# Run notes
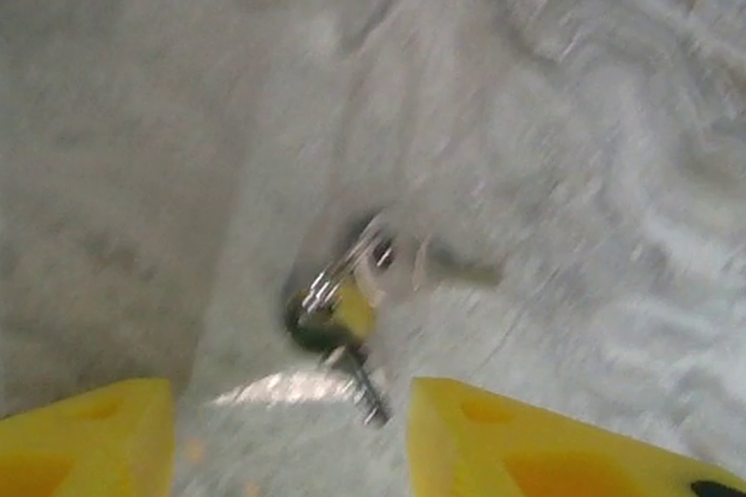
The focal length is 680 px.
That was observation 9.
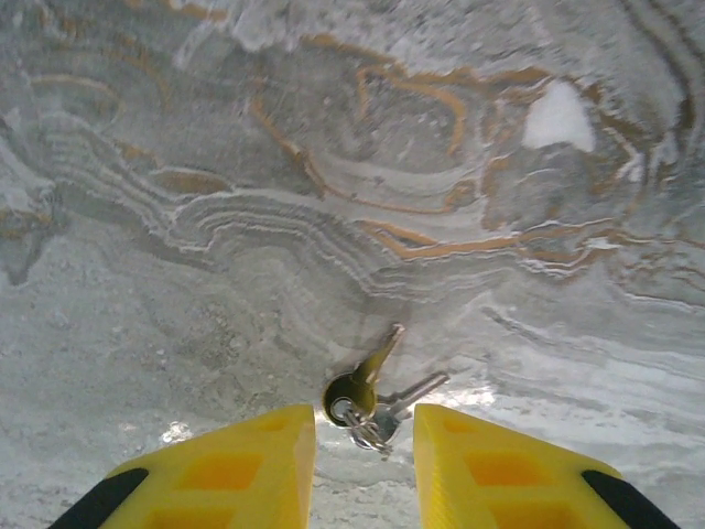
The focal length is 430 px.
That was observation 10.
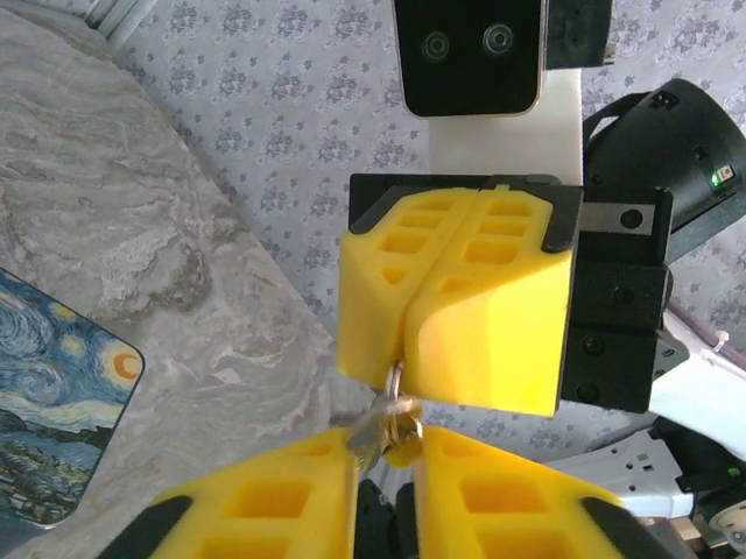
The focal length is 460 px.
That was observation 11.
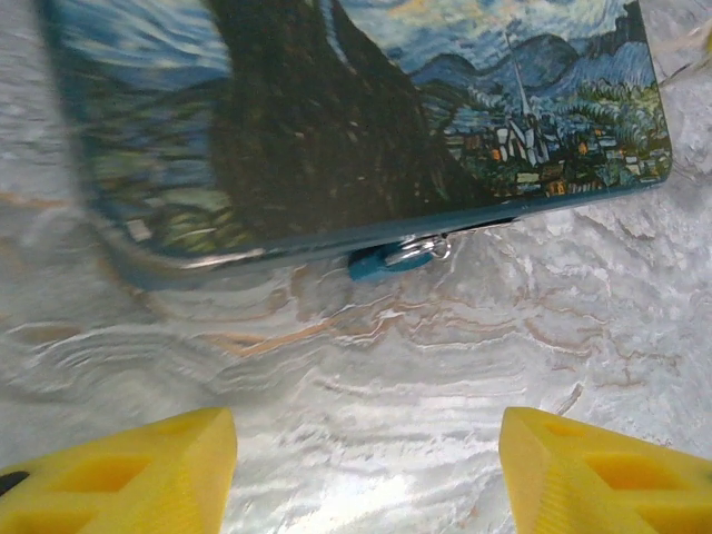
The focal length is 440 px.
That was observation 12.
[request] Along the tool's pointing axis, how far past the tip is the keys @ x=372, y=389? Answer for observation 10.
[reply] Approx. 20 mm.
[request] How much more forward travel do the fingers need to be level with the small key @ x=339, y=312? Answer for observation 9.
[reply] 15 mm from the fingertips.
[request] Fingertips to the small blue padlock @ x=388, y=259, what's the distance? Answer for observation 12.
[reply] The small blue padlock @ x=388, y=259 is 68 mm away.
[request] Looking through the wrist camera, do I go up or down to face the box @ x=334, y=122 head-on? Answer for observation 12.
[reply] The gripper should go up.
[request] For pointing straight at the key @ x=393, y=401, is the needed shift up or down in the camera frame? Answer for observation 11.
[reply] Looks like up.
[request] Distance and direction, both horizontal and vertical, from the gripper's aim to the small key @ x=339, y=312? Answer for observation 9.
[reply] It needs 8 mm right and 6 mm up.
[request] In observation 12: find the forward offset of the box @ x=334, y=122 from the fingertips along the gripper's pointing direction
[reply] Around 18 mm forward.
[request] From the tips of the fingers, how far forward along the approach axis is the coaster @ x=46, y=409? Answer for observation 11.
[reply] About 136 mm, forward only.
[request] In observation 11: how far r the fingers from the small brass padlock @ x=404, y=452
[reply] About 14 mm.
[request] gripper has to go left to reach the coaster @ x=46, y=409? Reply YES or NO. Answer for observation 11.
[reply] YES
